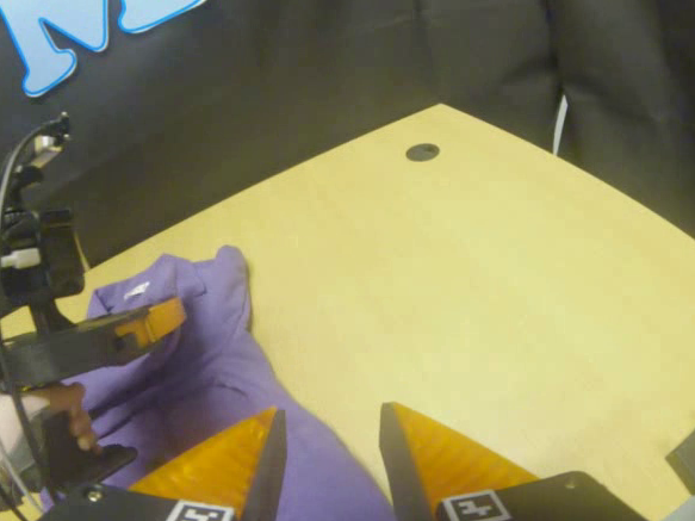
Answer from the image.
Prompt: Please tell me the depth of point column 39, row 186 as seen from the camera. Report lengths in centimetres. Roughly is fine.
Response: 52 cm

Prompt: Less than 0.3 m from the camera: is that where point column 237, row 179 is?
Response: no

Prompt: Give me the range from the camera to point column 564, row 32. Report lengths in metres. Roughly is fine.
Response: 0.48 m

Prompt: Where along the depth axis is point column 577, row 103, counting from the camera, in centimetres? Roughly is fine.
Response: 58 cm

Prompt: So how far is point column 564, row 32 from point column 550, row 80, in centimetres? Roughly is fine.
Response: 14 cm

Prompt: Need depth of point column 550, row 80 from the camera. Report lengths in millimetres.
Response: 604 mm

